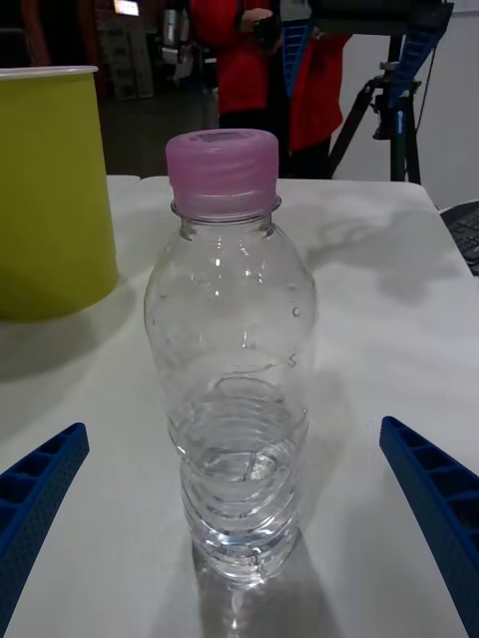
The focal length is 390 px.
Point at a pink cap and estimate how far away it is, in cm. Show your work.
Location: (222, 173)
Endpoints: (169, 175), (276, 175)
Apparent size = 276 − 169 = 107 px
Physical size ≈ 3.1 cm
Distance = focal length × physical size / apparent size = 390 × 3.1 / 107 = 11.3 cm
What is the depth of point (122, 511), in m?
0.24
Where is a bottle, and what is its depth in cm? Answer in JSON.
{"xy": [230, 317], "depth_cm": 12.1}
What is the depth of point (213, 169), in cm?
10.4
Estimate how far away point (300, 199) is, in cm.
71.3
